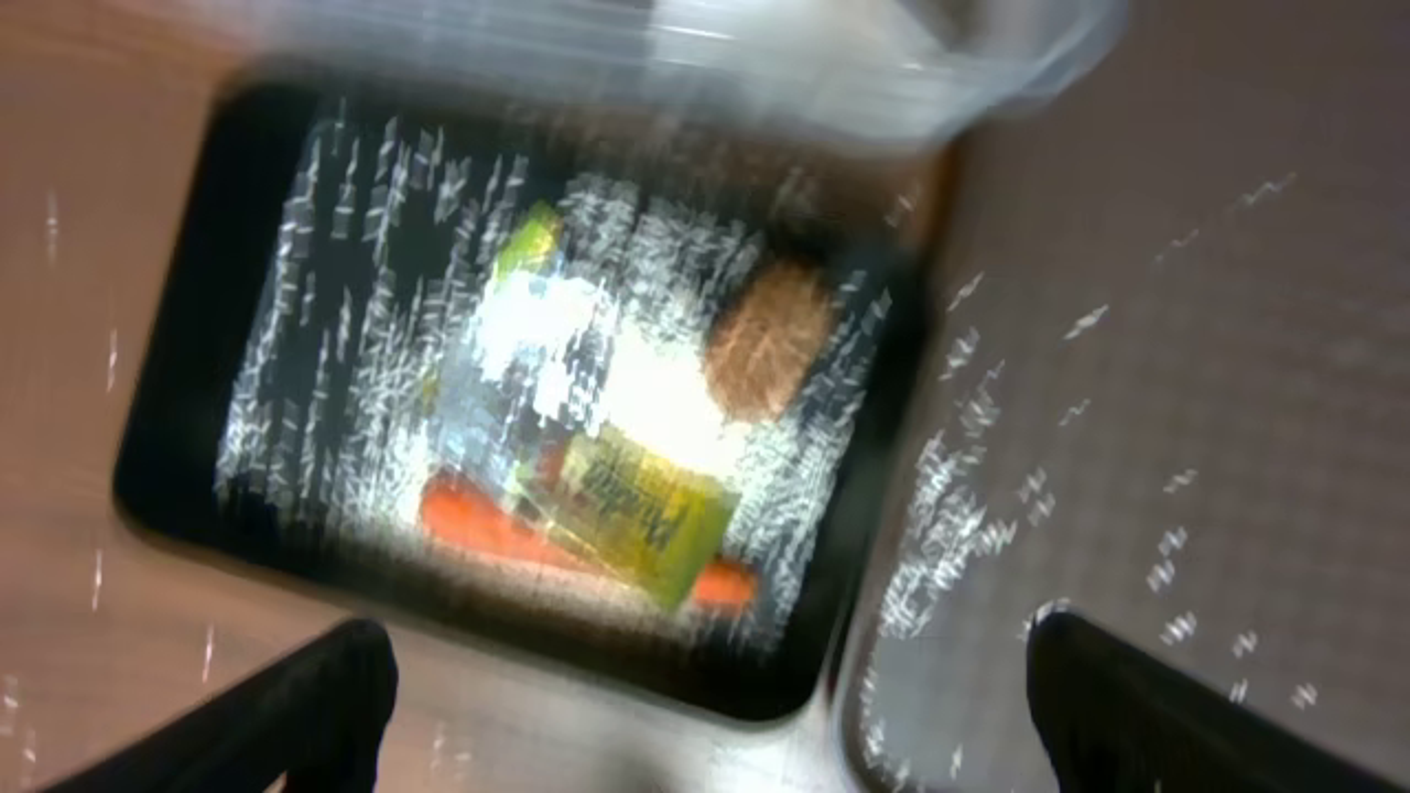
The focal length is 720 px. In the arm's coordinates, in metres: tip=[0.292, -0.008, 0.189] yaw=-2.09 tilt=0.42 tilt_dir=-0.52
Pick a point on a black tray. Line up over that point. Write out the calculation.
Black tray: pixel (728, 683)
Going straight down, the gripper lands at: (706, 464)
Error right in the image ≈ 0.009 m
Error up in the image ≈ -0.089 m
Image right, in the arm's axes = (cos(yaw), sin(yaw)) = (cos(-2.09), sin(-2.09)) = (-0.496, -0.868)
Image up, in the arm's axes = (-sin(yaw), cos(yaw)) = (0.868, -0.496)
Move = error right × image right + error up × image up = 0.009 × (-0.496, -0.868) + (-0.089) × (0.868, -0.496) = (-0.082, 0.036) m
New position = tip + move = (0.292, -0.008) + (-0.082, 0.036) = (0.210, 0.028) m
Distance to move = √((-0.082)² + 0.036²) = 0.090 m
Lined up before the move (within 0.02 m)? 0.090 ≥ 0.02, so no
